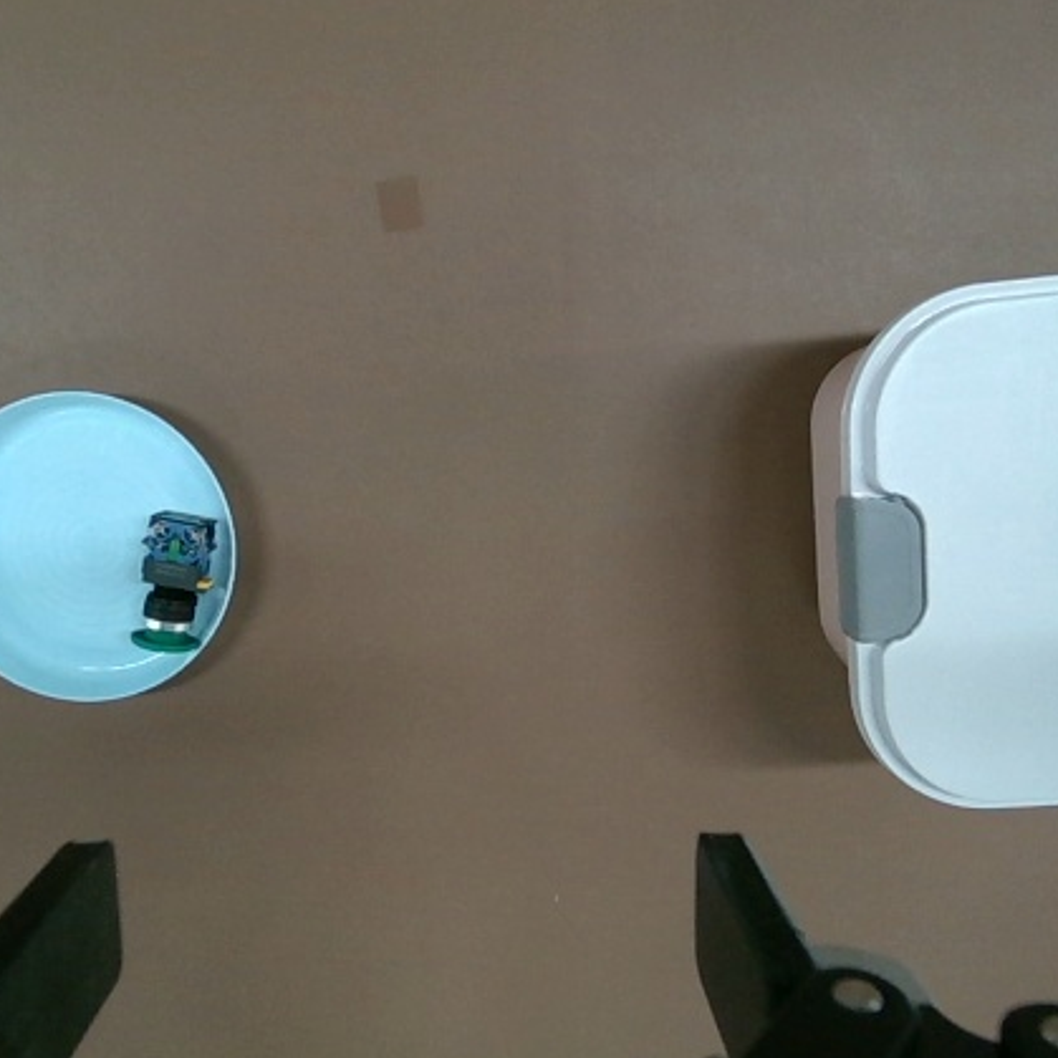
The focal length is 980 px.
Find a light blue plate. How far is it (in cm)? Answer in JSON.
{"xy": [44, 498], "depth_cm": 58.8}
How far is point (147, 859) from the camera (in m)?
0.616
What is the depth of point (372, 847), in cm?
61.1
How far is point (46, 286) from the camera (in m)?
0.574
